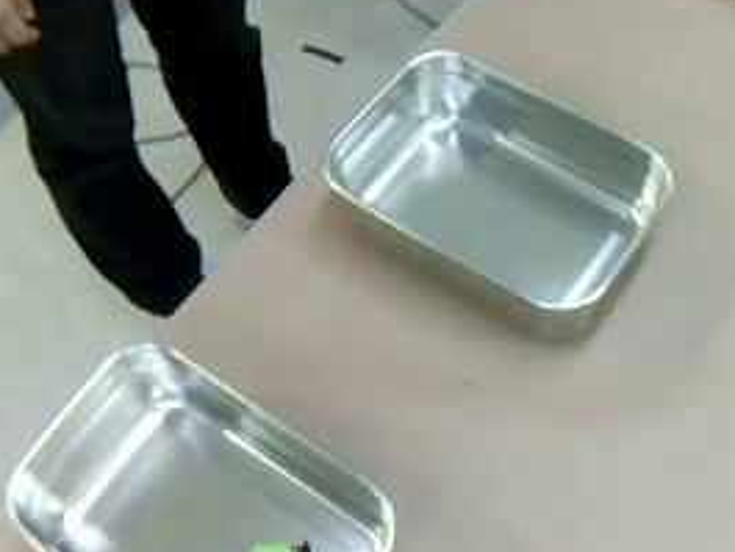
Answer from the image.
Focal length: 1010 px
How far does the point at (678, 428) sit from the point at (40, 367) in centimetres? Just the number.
131.9
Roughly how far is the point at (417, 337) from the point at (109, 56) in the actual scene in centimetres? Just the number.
69.9
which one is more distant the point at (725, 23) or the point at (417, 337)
point at (725, 23)
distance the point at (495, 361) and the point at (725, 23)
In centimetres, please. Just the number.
32.6
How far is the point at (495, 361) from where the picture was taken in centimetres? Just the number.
56.9
